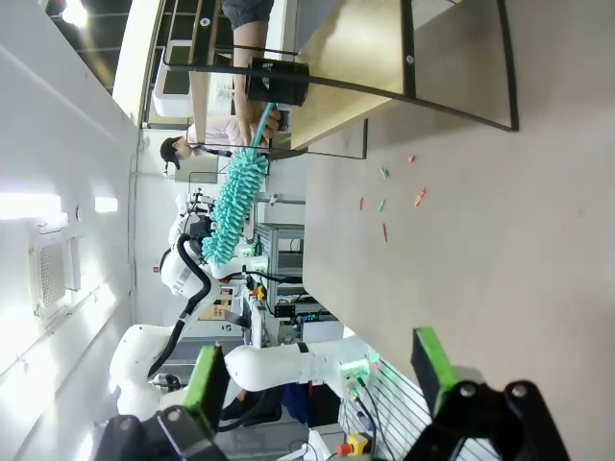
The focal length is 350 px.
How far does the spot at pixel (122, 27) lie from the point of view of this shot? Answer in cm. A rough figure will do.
The spot at pixel (122, 27) sits about 425 cm away.
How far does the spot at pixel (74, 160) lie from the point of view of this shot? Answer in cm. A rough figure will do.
The spot at pixel (74, 160) sits about 331 cm away.
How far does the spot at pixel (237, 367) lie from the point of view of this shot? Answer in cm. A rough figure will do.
The spot at pixel (237, 367) sits about 84 cm away.
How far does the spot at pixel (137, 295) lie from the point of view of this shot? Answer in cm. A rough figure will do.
The spot at pixel (137, 295) sits about 555 cm away.
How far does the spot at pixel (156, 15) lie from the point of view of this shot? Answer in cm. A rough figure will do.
The spot at pixel (156, 15) sits about 458 cm away.
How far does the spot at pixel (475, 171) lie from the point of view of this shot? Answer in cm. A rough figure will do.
The spot at pixel (475, 171) sits about 47 cm away.
